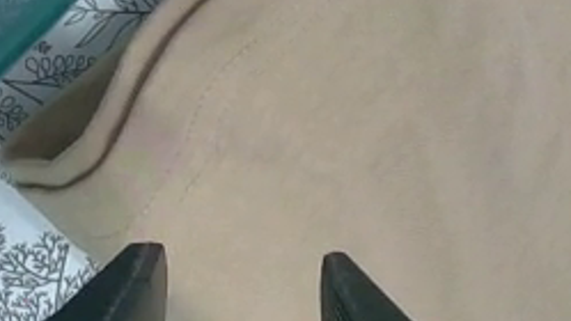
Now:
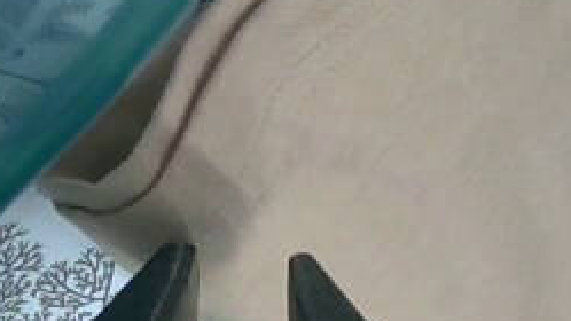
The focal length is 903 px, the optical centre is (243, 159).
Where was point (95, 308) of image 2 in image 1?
[50, 289]
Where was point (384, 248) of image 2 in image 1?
[307, 241]
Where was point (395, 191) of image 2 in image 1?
[315, 188]
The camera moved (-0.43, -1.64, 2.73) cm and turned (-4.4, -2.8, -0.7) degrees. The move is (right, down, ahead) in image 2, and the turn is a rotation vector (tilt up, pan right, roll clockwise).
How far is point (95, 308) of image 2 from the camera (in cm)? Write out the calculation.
Same point in image 1: (50, 289)
Lens distortion: small
Corrected for the turn = (50, 289) rotated by (4.4, 2.8, 0.7) degrees = (96, 216)
Disparity in y = 216 − 308 = -92 px
Pixels from centre = 216 − 159 = 57 px
Depth = (focal length × move down − pixels from centre × move ahead) ÷ disparity = (903 × (-1.64) − 57 × 2.73) ÷ (-92) = (-1480.92 − 155.61) ÷ (-92) = -1636.53 ÷ (-92) = 17.8 cm
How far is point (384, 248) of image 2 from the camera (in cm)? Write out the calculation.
Same point in image 1: (307, 241)
Lens distortion: small
Corrected for the turn = (307, 241) rotated by (4.4, 2.8, 0.7) degrees = (351, 173)
Disparity in y = 173 − 248 = -75 px
Pixels from centre = 173 − 159 = 14 px
Depth = (focal length × move down − pixels from centre × move ahead) ÷ disparity = (903 × (-1.64) − 14 × 2.73) ÷ (-75) = (-1480.92 − 38.22) ÷ (-75) = -1519.14 ÷ (-75) = 20.3 cm
